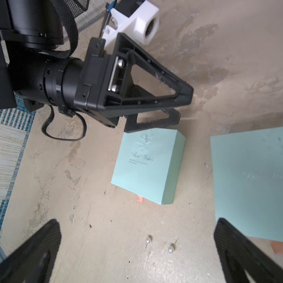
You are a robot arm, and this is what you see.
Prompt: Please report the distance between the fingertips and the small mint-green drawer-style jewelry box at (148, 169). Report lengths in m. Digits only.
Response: 0.135

